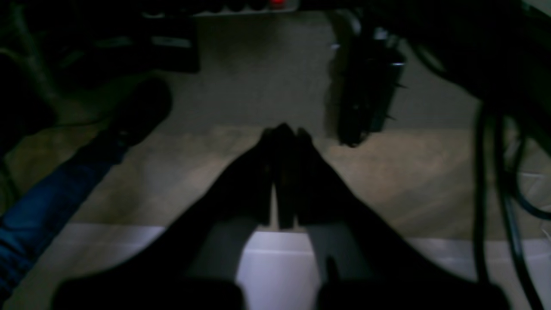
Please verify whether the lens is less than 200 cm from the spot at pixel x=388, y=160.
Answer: yes
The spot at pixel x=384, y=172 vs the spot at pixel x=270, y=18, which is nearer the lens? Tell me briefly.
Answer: the spot at pixel x=270, y=18
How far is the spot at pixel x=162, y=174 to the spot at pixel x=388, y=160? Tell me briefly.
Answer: ~82.9 cm
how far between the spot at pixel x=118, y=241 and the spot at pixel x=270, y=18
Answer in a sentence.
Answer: I get 108.2 cm.
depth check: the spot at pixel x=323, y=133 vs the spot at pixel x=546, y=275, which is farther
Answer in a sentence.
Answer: The spot at pixel x=546, y=275 is further away.
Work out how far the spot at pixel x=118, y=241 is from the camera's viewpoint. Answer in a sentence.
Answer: It's about 101.4 cm away.
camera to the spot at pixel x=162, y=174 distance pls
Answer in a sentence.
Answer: That's 88.8 cm.
